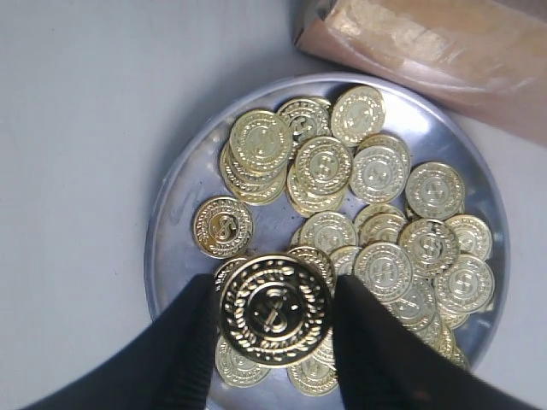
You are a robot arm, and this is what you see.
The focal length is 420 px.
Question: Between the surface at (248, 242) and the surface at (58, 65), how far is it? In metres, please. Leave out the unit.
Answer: 0.134

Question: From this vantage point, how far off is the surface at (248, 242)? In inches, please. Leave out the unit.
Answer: 9.1

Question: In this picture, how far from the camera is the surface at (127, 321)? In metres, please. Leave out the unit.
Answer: 0.222

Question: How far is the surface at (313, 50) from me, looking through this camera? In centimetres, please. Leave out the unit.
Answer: 22.0

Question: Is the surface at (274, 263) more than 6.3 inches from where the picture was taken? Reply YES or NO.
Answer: NO.

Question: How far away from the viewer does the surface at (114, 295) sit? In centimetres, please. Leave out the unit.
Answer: 22.2

